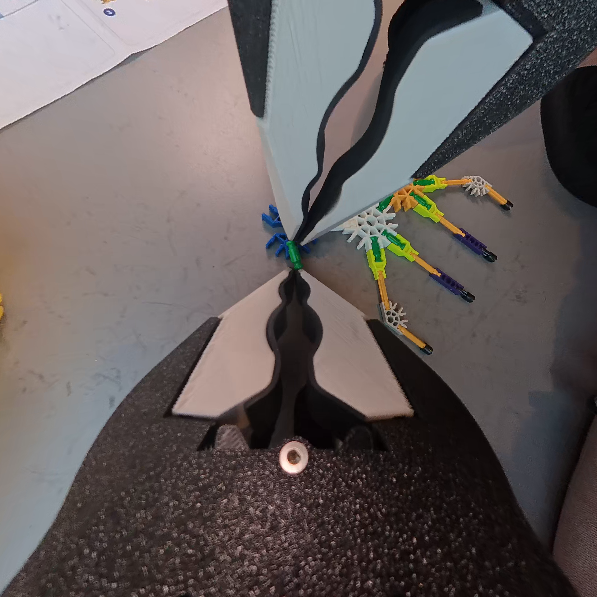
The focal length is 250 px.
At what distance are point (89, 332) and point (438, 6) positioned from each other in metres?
0.185

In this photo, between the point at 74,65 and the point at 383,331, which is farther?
the point at 74,65

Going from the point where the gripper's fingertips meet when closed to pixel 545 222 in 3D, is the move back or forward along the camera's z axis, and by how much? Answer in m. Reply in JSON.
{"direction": "forward", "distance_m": 0.040}

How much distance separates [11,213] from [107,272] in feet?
0.197

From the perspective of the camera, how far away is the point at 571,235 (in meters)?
0.194

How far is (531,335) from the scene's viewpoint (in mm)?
172

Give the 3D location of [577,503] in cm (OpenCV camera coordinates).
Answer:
(15.5, 11.4, 13.9)

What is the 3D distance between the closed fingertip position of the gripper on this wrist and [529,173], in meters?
0.209

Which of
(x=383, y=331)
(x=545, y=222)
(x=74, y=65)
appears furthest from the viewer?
(x=545, y=222)

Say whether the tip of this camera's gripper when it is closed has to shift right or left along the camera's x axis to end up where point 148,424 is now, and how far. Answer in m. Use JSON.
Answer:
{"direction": "left", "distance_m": 0.037}

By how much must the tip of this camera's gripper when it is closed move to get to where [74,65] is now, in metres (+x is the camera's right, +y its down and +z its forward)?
(-0.141, -0.133, 0.006)

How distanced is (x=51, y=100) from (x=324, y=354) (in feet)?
0.726

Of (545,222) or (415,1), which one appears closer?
(415,1)

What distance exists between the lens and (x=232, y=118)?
0.554 feet

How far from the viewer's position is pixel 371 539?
0.136 feet

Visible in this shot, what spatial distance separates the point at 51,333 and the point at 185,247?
0.079 meters

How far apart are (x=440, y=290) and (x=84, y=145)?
0.241 m

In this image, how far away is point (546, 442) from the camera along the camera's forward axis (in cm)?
15.9

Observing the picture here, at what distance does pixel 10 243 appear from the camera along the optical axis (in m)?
0.134

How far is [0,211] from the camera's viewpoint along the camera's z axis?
0.136 metres

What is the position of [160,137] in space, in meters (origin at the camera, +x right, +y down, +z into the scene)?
(-0.087, -0.102, 0.159)

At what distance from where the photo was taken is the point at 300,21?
0.201 feet

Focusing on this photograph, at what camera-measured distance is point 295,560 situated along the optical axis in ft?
0.129

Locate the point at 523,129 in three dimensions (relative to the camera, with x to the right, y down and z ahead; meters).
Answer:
(0.187, -0.140, 0.208)

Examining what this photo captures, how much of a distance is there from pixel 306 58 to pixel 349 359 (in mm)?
86

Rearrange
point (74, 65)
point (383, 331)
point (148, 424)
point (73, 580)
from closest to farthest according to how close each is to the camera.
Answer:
point (73, 580) < point (148, 424) < point (383, 331) < point (74, 65)

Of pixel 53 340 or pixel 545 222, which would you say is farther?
pixel 545 222
